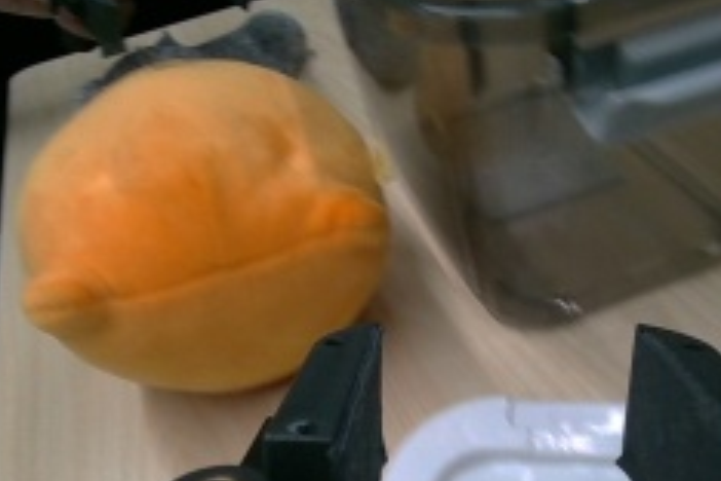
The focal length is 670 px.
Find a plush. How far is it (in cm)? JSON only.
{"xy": [207, 226], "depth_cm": 19.8}
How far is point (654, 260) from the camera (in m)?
0.26
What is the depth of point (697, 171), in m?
0.23
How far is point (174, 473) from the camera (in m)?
0.24
